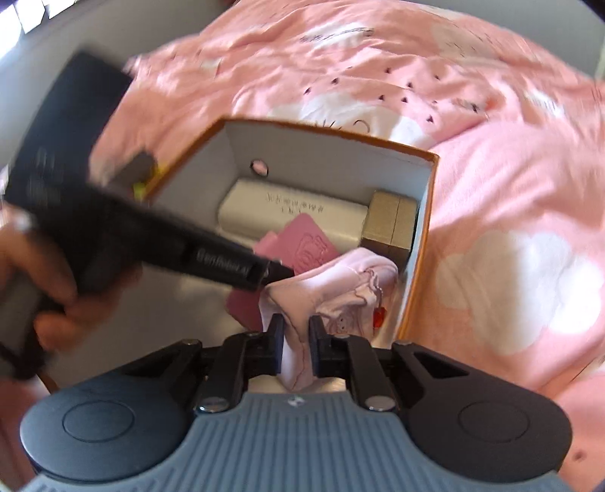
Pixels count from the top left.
Q1. Tell me the distance from the camera to the pale pink fabric bag at (333,291). (in cm)
A1. 13.4

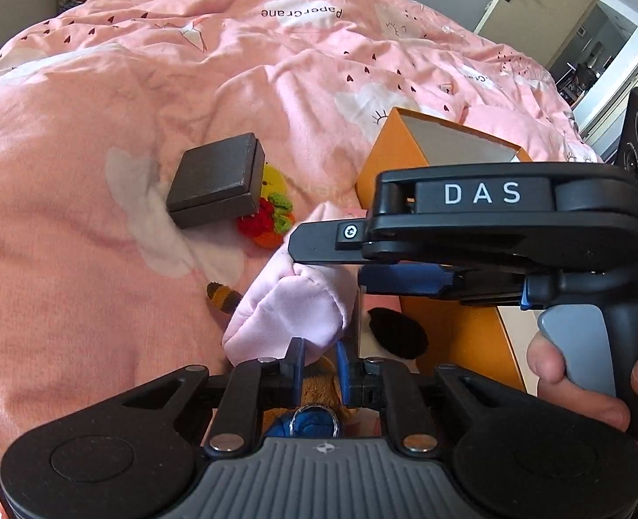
Q2. Tell me the distance from the camera to the pink bedspread at (81,220). (in cm)
A2. 15.3

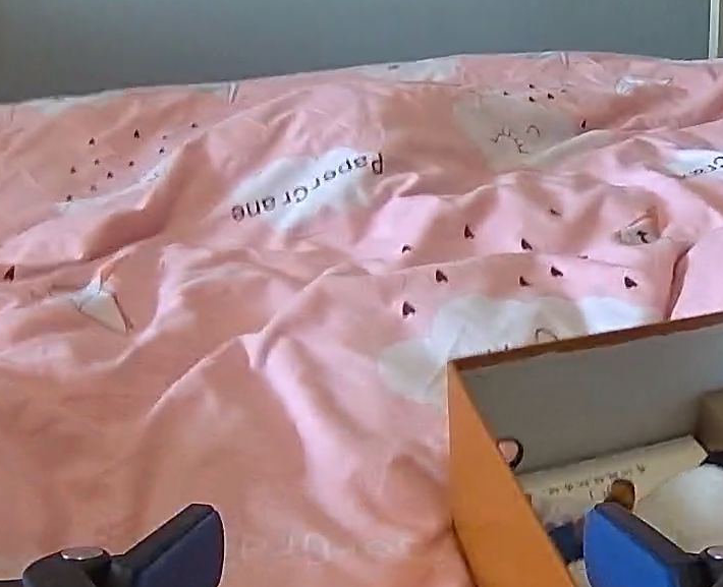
Q3. Tell me the distance from the camera to the box at (493,503). (in cm)
A3. 31.4

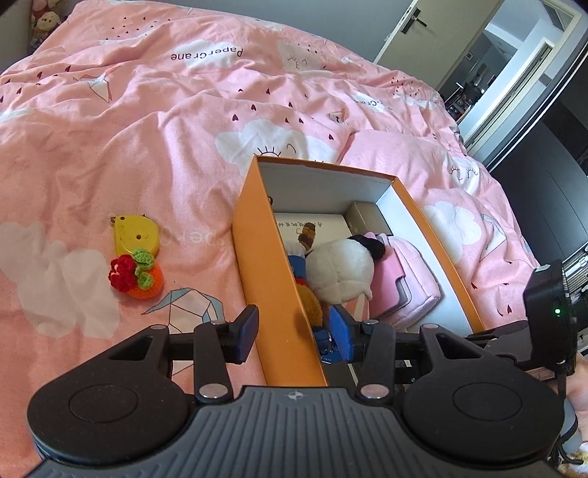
Q4. Tell me the distance from the camera to the spot at pixel (188,45). (in cm)
A4. 46.2

